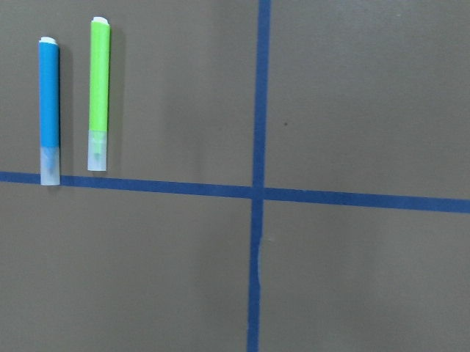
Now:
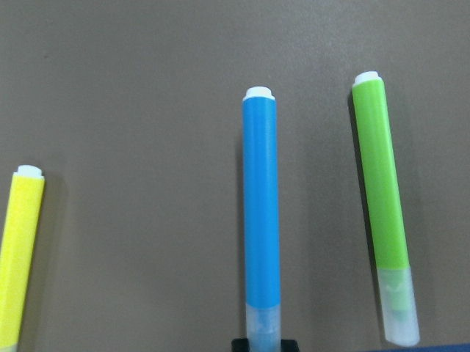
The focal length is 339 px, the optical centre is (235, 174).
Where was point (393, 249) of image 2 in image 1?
[95, 119]
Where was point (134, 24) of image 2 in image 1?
out of view
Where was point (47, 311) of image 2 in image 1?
out of view
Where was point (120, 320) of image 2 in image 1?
out of view
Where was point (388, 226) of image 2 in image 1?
[95, 106]
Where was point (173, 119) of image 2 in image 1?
[9, 33]
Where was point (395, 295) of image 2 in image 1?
[93, 143]
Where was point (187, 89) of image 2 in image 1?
[18, 15]
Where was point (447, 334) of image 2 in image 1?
[126, 172]
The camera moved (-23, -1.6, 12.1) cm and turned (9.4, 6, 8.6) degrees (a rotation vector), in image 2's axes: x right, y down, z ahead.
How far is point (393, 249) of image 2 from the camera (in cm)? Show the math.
Match in image 1: (95, 119)
Lens distortion: small
With the camera's turn undone = (95, 119) rotated by (-9.4, -6, -8.6) degrees = (50, 199)
Parallax in x = 50 − 393 = -343 px
Pixels from centre = 50 − 235 = -185 px
Depth = (focal length × move right − pixels from centre × move ahead) / parallax = (339 × (-23) − (-185) × 12.1) / (-343) = (-7797 − (-2238.5)) / (-343) = -5558.5 / (-343) = 16.2 cm
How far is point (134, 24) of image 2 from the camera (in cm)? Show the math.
Match in image 1: out of view, so can't triangulate
Depth ≈ 20.3 cm
